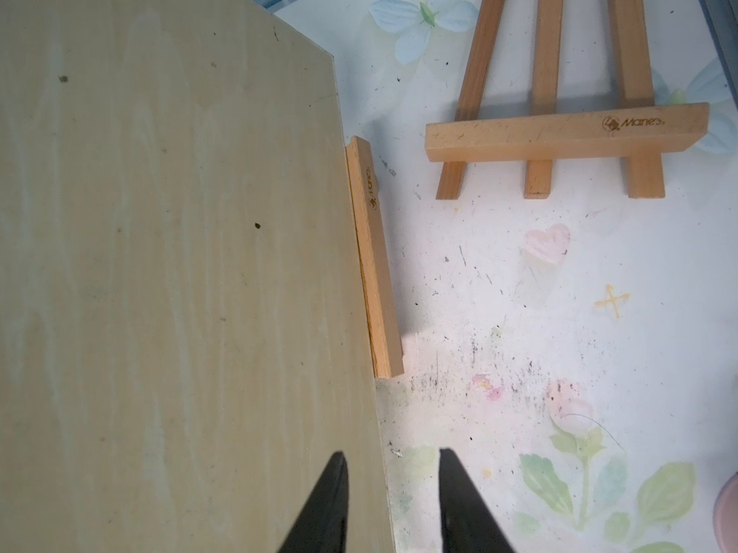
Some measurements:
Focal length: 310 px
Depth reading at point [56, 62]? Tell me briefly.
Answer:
The depth is 15.0 cm.
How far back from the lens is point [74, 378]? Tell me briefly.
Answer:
Depth: 13.4 cm.
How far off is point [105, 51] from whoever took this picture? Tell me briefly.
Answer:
Roughly 16.4 cm.
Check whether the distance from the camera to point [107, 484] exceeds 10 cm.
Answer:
Yes.
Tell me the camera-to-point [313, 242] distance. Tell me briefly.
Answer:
Maybe 23.7 cm.
